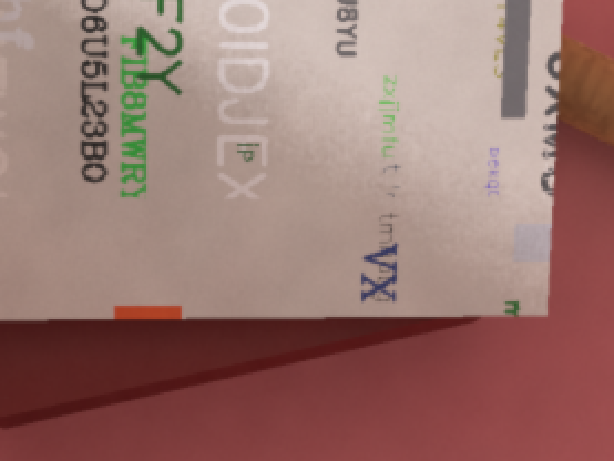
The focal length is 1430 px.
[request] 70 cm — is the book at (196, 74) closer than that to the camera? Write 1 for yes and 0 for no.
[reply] 1
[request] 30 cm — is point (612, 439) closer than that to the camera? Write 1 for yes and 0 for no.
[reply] 0
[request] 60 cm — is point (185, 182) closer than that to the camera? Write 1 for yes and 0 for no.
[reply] 1
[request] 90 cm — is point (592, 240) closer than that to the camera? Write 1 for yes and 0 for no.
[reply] 1
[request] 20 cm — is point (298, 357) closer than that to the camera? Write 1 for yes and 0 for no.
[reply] 0
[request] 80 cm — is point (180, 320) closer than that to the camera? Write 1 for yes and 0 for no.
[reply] 1
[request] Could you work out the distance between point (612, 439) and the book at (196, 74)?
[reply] about 17.5 cm
